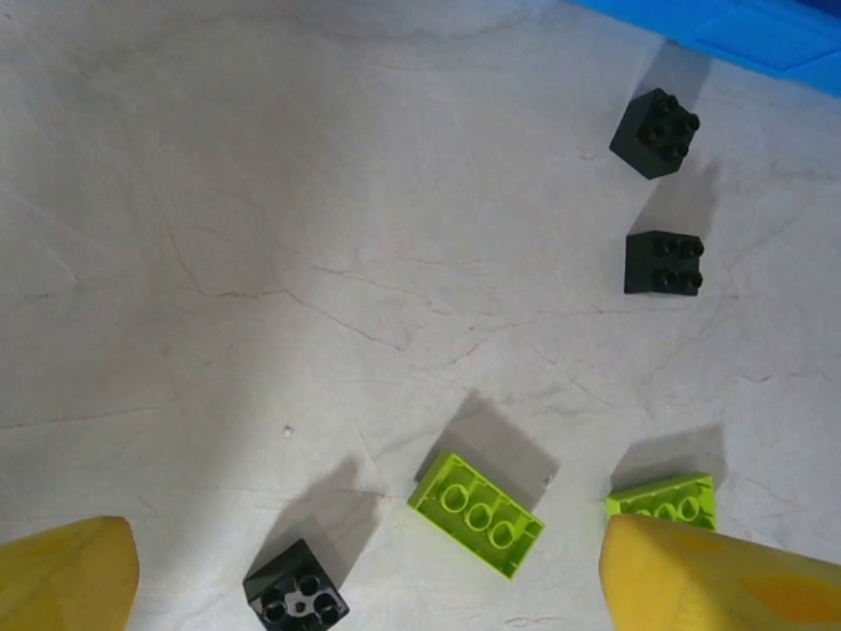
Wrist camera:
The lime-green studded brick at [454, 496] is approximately 31 millimeters in width.
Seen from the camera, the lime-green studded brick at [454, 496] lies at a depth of 268 millimeters.
